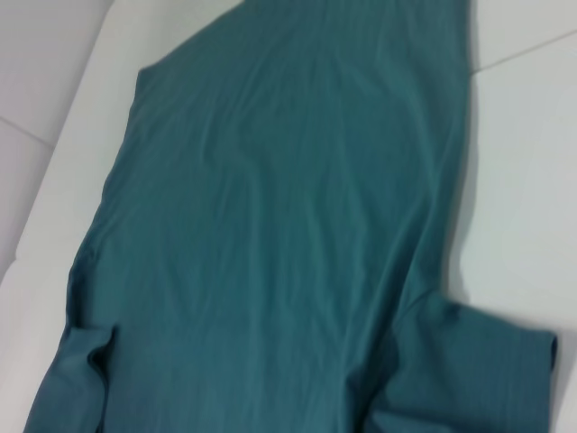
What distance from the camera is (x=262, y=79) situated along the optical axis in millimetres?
594

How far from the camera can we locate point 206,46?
2.400 ft

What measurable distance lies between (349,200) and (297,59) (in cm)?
20.9

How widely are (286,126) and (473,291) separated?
267 millimetres

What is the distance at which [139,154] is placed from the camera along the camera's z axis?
724 mm

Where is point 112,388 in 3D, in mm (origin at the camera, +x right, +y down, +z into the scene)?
(-176, 164, 533)

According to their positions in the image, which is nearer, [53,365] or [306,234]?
[306,234]

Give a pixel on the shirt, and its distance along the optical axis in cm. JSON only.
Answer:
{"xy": [271, 226], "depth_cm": 47.2}

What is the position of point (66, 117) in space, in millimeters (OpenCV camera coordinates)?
(-429, -191, 1037)

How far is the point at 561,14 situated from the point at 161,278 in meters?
0.415

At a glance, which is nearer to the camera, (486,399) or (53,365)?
(486,399)

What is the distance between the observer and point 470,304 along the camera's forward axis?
319 mm

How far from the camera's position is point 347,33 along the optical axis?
1.710 ft

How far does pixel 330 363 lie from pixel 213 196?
0.251 meters

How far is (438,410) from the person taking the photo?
29.7cm

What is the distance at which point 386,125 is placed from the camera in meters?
0.429

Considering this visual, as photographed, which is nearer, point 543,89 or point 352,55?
point 543,89

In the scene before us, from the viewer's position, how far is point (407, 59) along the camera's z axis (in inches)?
17.57
